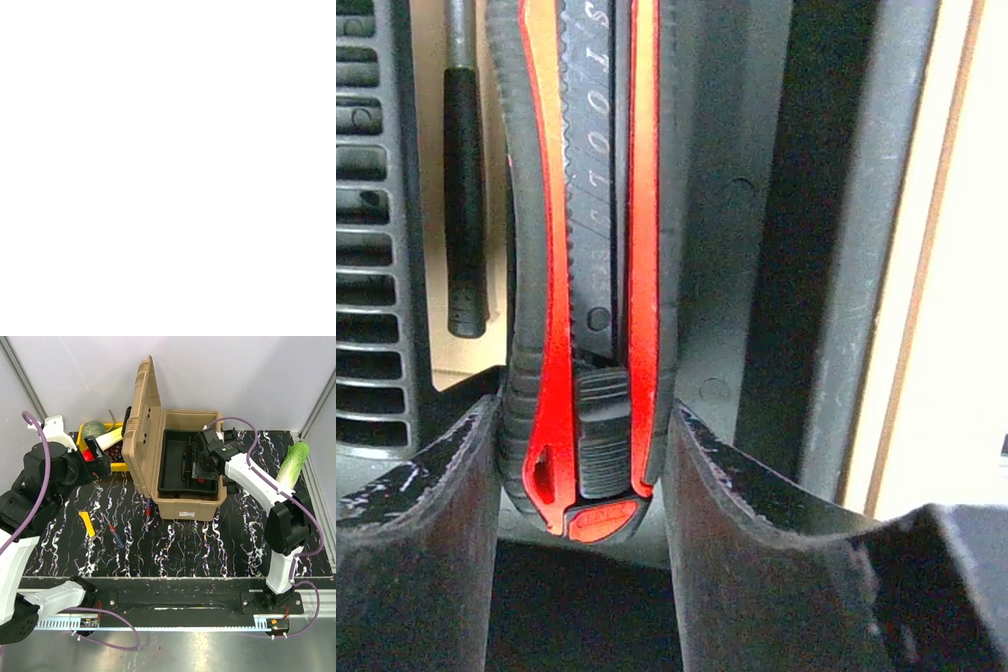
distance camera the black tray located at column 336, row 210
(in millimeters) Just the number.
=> 107
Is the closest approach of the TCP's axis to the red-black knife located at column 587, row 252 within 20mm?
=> No.
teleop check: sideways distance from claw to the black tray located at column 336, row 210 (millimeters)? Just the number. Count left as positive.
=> 48
